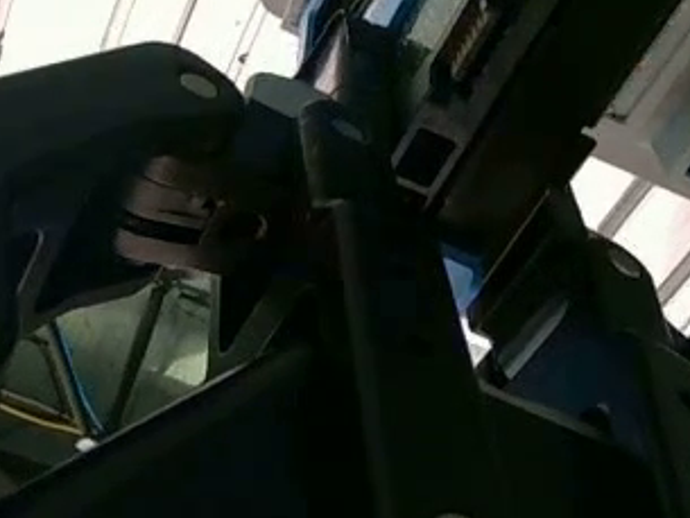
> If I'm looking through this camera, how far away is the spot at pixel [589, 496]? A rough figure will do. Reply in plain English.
Along the camera's viewing axis, the spot at pixel [589, 496] is 0.09 meters out.
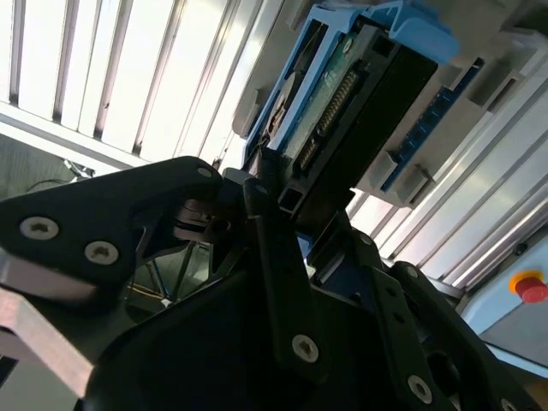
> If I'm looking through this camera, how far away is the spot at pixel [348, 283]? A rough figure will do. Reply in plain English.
Along the camera's viewing axis, the spot at pixel [348, 283] is 0.11 meters out.
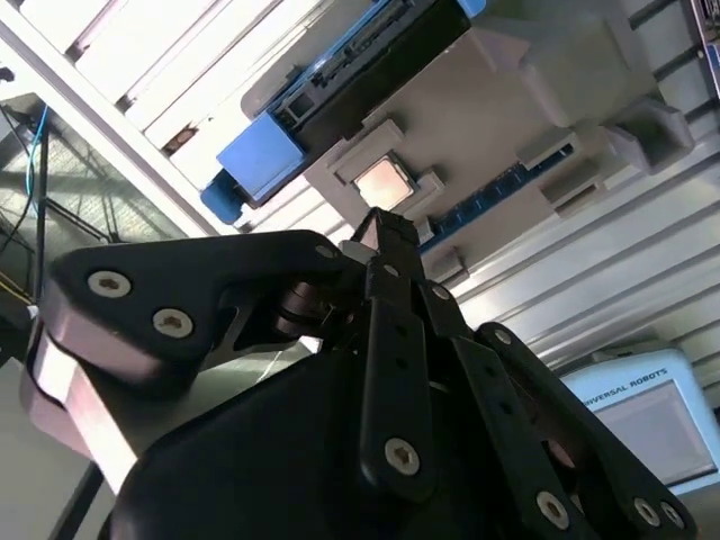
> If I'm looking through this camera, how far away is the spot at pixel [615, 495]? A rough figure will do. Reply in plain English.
Along the camera's viewing axis, the spot at pixel [615, 495] is 0.08 meters out.
